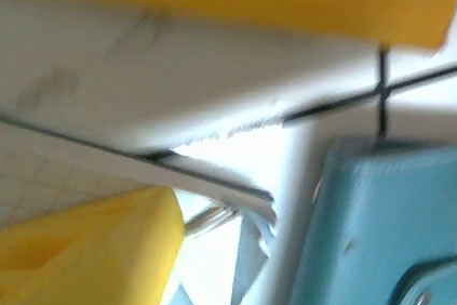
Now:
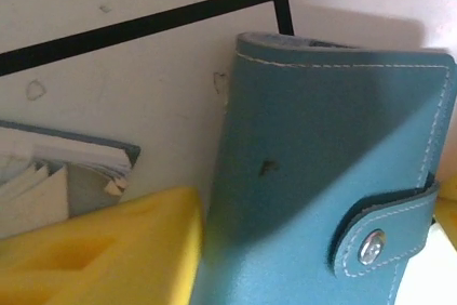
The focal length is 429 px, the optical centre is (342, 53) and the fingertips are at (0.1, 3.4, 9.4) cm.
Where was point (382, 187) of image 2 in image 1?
[429, 255]
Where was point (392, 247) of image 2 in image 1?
[436, 304]
